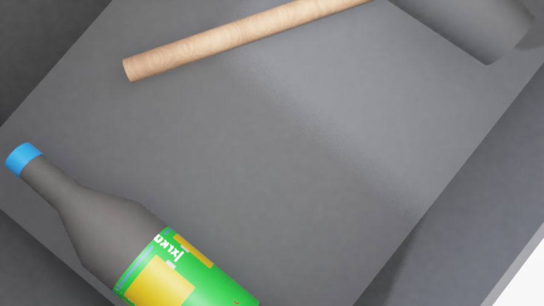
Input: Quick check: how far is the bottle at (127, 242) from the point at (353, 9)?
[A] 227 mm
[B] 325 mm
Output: B
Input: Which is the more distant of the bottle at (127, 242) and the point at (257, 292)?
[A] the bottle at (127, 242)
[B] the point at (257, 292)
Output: B
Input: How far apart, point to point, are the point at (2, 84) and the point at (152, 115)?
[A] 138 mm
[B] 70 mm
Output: A
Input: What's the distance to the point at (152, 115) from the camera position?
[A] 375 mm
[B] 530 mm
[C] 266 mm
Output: B
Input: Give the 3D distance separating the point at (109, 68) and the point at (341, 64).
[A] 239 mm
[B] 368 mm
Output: A
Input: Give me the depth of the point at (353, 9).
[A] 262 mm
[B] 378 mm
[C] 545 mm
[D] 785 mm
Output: C
